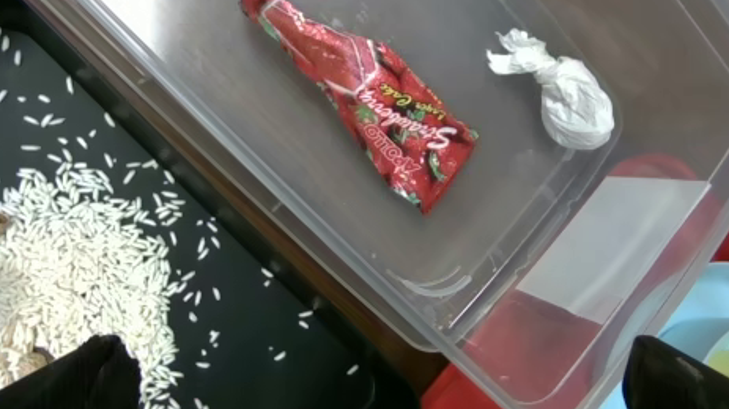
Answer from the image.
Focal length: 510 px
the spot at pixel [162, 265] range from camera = 24.1 cm
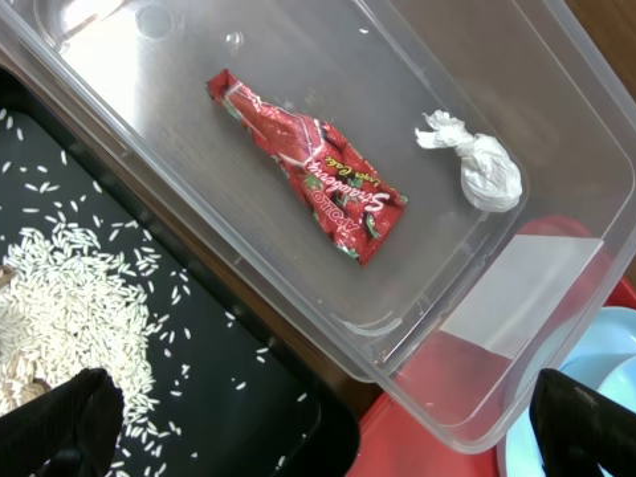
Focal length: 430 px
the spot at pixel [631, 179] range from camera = 22.0 cm
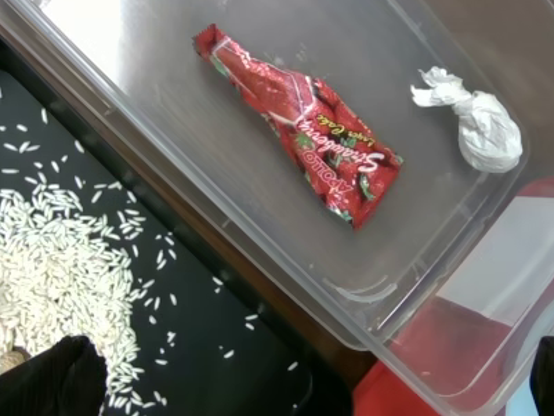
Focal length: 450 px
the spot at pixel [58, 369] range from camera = 8.5 cm
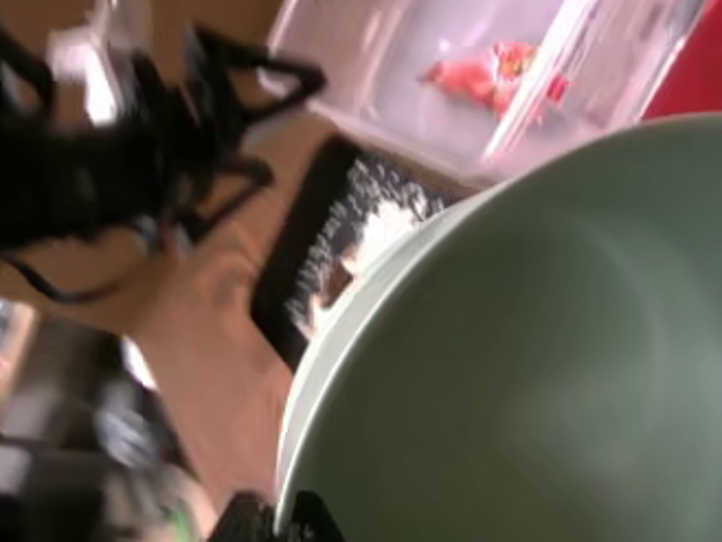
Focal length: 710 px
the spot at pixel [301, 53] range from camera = 62.1 cm
